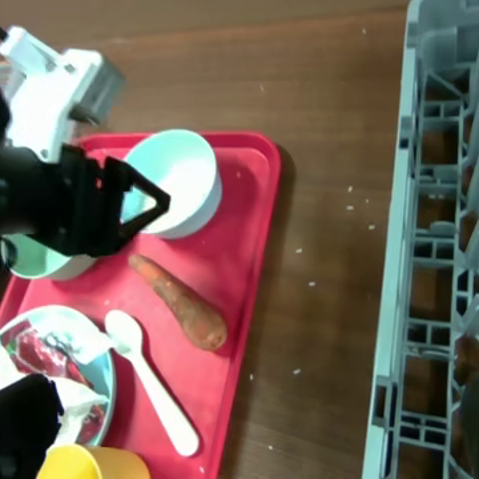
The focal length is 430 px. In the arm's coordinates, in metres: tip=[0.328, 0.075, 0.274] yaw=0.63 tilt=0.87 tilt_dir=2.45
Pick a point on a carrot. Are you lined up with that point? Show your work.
Carrot: pixel (200, 319)
Going straight down, the gripper lands at: (357, 419)
Error right in the image ≈ -0.126 m
Error up in the image ≈ 0.080 m
Image right, in the arm's axes = (cos(yaw), sin(yaw)) = (cos(0.63), sin(0.63)) = (0.808, 0.589)
Image up, in the arm's axes = (-sin(yaw), cos(yaw)) = (-0.589, 0.808)
Move = error right × image right + error up × image up = -0.126 × (0.808, 0.589) + 0.080 × (-0.589, 0.808) = (-0.149, -0.010) m
Goal = tip + move = (0.328, 0.075) + (-0.149, -0.010) = (0.179, 0.065) m
Length of the move = √((-0.149)² + (-0.010)²) = 0.149 m
Lined up (within 0.02 m)? 0.149 ≥ 0.02, so no
